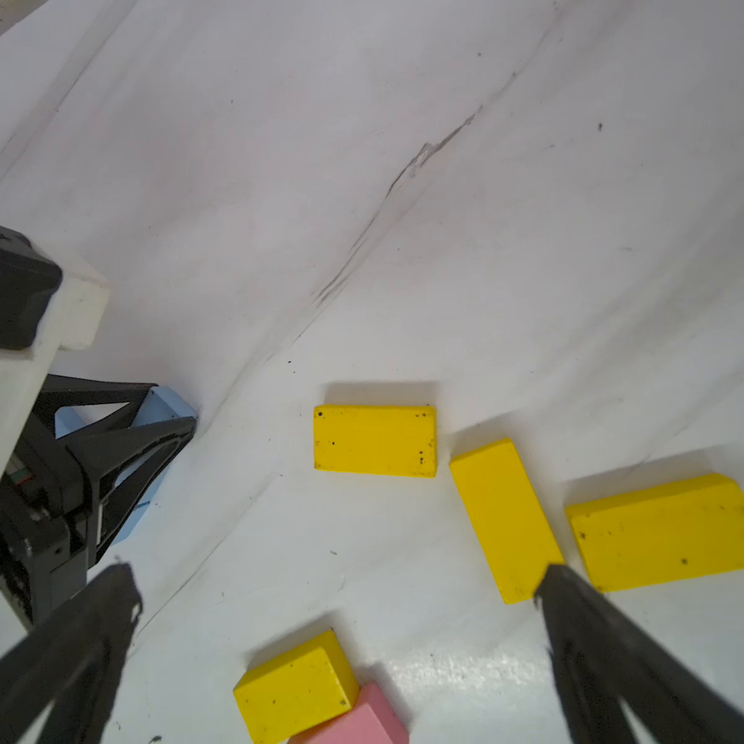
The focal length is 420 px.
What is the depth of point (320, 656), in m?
0.208
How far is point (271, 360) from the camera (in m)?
0.240
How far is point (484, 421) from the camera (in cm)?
20.3
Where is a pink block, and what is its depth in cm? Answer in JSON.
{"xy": [374, 706], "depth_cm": 20.2}
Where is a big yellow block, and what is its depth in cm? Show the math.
Pixel: (304, 688)
Edges: (242, 714), (349, 666)
Apparent size = √((349 − 242)² + (714 − 666)²) = 117 px
Physical size ≈ 6.3 cm
Depth = focal length × physical size ÷ apparent size = 420 × 6.3 ÷ 117 = 22.6 cm
